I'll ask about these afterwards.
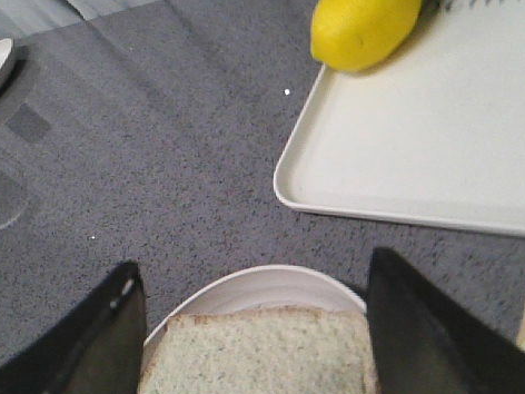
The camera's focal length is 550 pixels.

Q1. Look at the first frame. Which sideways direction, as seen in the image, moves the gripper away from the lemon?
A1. Left

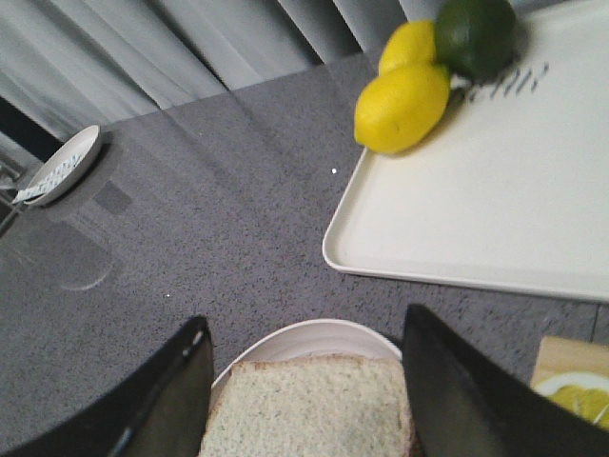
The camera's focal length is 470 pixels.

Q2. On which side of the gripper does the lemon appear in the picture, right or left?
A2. Right

